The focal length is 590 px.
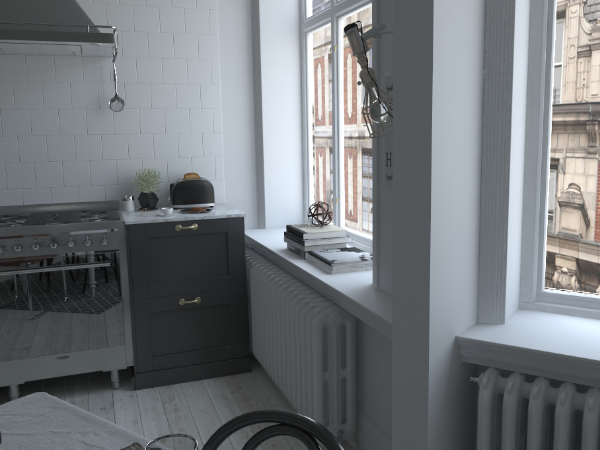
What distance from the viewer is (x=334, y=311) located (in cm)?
268

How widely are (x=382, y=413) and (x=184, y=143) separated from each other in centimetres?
233

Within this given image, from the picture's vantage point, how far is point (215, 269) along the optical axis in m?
3.64

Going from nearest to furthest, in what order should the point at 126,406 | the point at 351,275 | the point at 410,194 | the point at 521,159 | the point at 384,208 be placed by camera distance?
the point at 410,194
the point at 521,159
the point at 384,208
the point at 351,275
the point at 126,406

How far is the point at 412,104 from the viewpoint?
174 cm

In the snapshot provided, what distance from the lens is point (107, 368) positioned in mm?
3489

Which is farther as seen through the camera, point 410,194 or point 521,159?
point 521,159

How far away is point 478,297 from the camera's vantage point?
207 centimetres

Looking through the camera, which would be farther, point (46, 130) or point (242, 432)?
point (46, 130)

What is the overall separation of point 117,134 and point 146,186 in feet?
1.36

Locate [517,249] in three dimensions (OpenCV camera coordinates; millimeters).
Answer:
(801, 90, 2149)

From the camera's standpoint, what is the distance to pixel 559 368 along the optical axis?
5.99 feet

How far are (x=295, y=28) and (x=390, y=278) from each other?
235 centimetres

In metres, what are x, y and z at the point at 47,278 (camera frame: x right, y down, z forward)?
(-1.42, 0.30, 3.31)

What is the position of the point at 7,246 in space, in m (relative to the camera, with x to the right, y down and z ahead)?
(-1.60, 0.12, 3.22)

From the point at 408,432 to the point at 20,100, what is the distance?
10.2 feet

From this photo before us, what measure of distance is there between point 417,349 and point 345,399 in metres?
1.12

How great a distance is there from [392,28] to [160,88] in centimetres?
212

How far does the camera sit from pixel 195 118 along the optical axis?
4.07 m

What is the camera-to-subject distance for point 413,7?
1696mm

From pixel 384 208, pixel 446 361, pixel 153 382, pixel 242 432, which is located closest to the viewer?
pixel 446 361

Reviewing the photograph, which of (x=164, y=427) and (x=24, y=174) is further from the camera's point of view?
(x=24, y=174)

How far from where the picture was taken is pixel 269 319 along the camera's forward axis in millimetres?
3346
